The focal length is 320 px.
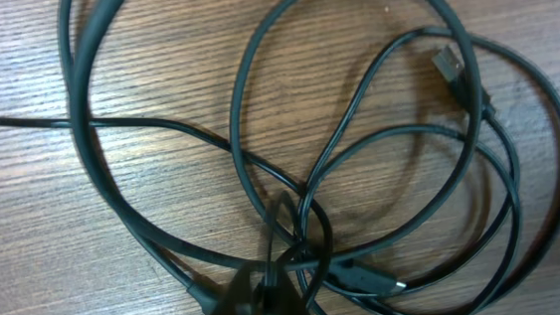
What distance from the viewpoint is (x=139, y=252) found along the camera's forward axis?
0.143m

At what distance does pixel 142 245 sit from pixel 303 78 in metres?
0.103

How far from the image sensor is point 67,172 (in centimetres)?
13.7

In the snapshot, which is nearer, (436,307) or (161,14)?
(161,14)

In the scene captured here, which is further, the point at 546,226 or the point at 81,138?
the point at 546,226

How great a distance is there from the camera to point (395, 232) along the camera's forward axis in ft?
0.468

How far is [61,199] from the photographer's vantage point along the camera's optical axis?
13.8cm

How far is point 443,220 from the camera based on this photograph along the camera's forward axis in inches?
5.96

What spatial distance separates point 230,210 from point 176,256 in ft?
0.108

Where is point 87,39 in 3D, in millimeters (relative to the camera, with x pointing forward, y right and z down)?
(131, -81, -50)

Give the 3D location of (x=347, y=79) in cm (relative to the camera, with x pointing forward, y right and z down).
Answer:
(14.1, 2.9, -3.3)

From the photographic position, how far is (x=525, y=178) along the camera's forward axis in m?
0.152

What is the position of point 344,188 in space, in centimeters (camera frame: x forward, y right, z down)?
(14.6, 2.9, 1.4)

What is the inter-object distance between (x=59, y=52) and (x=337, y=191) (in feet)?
0.438

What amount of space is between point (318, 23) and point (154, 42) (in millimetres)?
70

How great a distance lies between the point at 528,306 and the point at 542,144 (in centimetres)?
7.9

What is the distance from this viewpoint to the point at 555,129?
0.494ft

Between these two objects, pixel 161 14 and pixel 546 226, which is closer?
pixel 161 14

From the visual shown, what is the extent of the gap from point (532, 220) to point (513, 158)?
3.3 centimetres

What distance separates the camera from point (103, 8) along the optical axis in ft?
0.429

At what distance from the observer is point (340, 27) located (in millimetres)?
139
